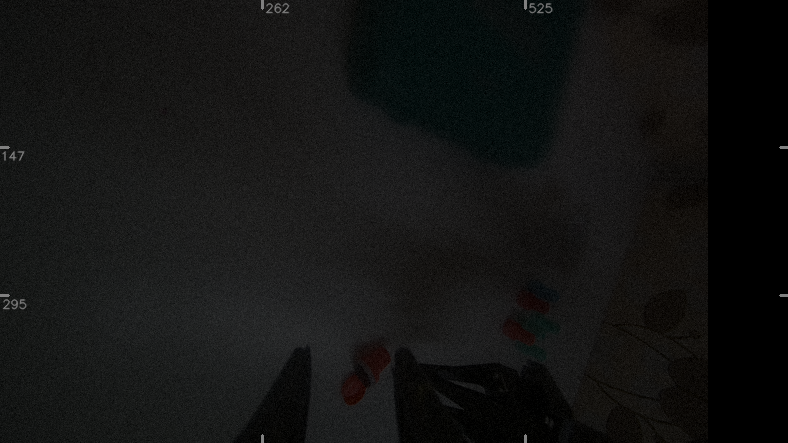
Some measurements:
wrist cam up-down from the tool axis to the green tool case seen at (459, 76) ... up by 10 cm
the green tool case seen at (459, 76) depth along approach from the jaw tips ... 16 cm
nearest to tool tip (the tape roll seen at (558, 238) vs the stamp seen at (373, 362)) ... the stamp
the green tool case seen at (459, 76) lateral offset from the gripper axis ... right by 9 cm
